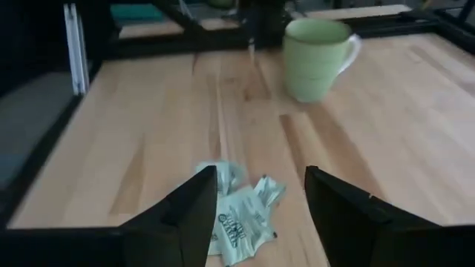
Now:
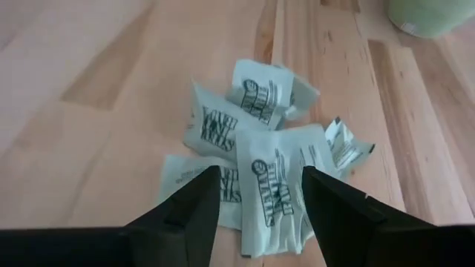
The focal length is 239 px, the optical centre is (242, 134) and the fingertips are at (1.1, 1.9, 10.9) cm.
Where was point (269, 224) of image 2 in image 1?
[235, 246]
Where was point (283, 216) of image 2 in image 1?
[240, 239]
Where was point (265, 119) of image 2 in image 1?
[220, 190]
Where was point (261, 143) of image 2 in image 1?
[221, 204]
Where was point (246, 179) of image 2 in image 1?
[217, 226]
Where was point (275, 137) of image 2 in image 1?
[228, 199]
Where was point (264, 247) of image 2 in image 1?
[235, 259]
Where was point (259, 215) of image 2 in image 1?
[228, 243]
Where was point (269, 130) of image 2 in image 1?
[223, 196]
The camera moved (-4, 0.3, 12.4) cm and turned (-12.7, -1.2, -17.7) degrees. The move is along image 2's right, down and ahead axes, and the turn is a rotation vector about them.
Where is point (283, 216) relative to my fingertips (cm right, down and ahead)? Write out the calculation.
Match in image 1: (240, 239)
Lens distortion: small
Without the rotation = (240, 239) rotated by (12.7, 1.2, 17.7) degrees = (223, 177)
Disparity in x = 223 - 283 = -60 px
Pixels from centre = 223 - 242 = -19 px
Depth = (focal length * move right - pixels from centre * move ahead) / disparity = (239 * (-4) - (-19) * 12.4) / (-60) = (-956 - (-235.6)) / (-60) = -720.4 / (-60) = 12.0 cm
Right of the camera = (x - centre x) * depth / focal length = (283 - 242) * 12.0 / 239 = 2.1 cm
Down from the camera = (y - centre y) * depth / focal length = (216 - 134) * 12.0 / 239 = 4.1 cm
From the fingertips = (right, down, depth) - fingertips = (2.1, 4.1, 12.0) - (1.1, 1.9, 10.9) = (1.0, 2.2, 1.1) cm
Between the fingers? no
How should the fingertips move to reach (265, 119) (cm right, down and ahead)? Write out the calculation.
Match in image 1: (220, 190)
Lens distortion: small
Without the rotation = (220, 190) rotated by (12.7, 1.2, 17.7) degrees = (218, 129)
Disparity in x = 218 - 265 = -47 px
Pixels from centre = 218 - 242 = -24 px
Depth = (focal length * move right - pixels from centre * move ahead) / disparity = (239 * (-4) - (-24) * 12.4) / (-47) = (-956 - (-297.6)) / (-47) = -658.4 / (-47) = 14.0 cm
Right of the camera = (x - centre x) * depth / focal length = (265 - 242) * 14.0 / 239 = 1.3 cm
Down from the camera = (y - centre y) * depth / focal length = (119 - 134) * 14.0 / 239 = -0.9 cm
From the fingertips = (right, down, depth) - fingertips = (1.3, -0.9, 14.0) - (1.1, 1.9, 10.9) = (0.2, -2.8, 3.1) cm
Between the fingers? no
